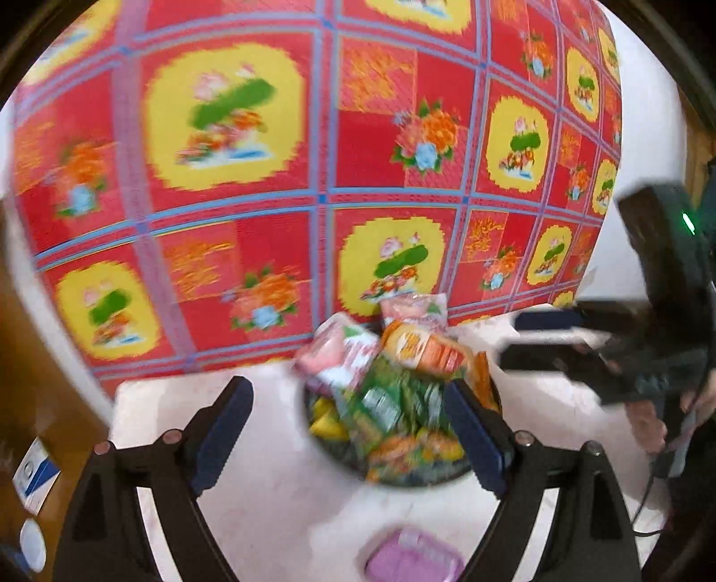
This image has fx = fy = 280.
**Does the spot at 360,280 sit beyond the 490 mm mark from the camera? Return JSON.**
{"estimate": false}

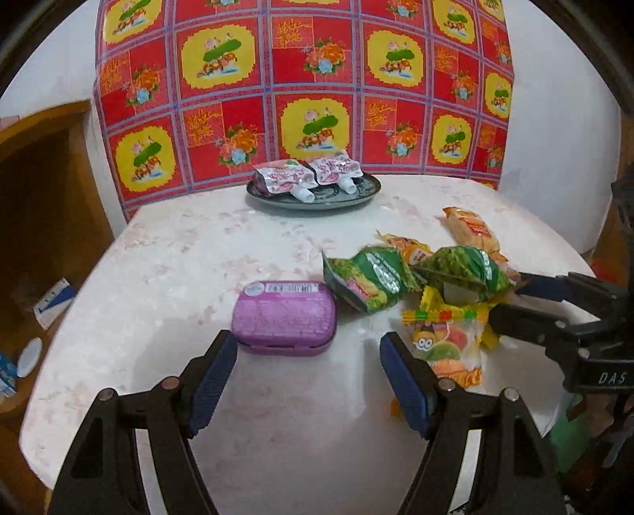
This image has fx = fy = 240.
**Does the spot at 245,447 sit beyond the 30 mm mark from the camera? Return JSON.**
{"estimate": true}

